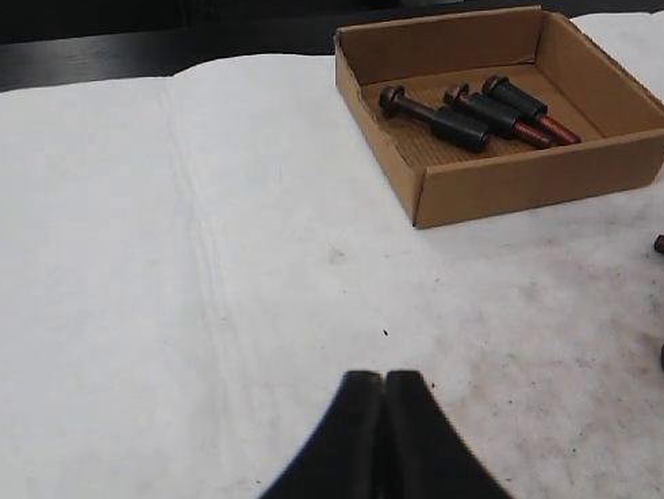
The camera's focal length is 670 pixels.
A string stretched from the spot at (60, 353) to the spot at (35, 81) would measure 22.8 cm.
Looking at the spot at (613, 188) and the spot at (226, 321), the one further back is the spot at (613, 188).
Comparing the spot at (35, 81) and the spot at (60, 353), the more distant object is the spot at (35, 81).
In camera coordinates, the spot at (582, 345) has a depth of 30.0 cm.
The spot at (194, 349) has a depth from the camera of 29.6 cm.
